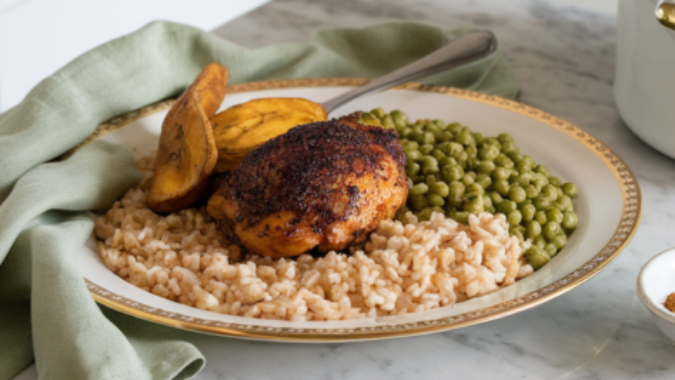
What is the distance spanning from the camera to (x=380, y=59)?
1096 mm

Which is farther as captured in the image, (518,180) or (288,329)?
(518,180)

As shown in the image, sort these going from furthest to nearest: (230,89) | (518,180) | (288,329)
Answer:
(230,89), (518,180), (288,329)

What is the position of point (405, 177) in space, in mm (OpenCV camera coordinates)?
(50, -9, 795)

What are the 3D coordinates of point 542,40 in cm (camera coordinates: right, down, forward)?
(23, -16, 120)

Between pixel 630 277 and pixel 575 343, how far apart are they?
0.32 feet

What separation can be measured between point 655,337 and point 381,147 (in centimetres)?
23

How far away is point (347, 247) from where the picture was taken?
2.46ft

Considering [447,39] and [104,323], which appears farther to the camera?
[447,39]

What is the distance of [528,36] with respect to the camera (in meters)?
1.20

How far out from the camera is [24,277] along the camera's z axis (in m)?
0.74

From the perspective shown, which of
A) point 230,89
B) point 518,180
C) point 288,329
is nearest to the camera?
point 288,329

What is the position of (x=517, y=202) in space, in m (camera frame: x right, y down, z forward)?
(0.13, 0.01, 0.79)

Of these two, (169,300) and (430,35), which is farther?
(430,35)

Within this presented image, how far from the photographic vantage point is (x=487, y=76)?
1.07m

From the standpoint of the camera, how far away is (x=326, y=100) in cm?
98

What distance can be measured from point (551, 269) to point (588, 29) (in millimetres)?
557

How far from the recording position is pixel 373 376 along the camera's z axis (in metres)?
0.70

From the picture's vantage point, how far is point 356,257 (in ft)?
2.40

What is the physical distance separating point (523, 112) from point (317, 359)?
0.34m

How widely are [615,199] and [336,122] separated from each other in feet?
0.71

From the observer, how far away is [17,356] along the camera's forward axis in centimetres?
70

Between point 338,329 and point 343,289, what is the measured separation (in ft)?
0.14
